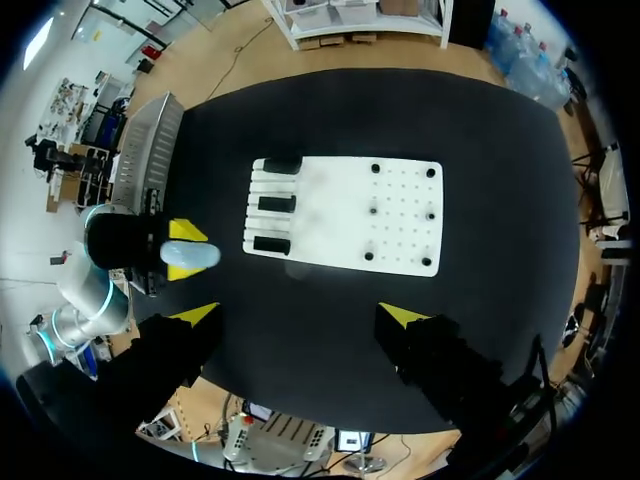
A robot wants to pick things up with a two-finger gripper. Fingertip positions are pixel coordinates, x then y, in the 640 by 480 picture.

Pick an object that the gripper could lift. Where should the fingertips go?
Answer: [[286, 183], [290, 154]]

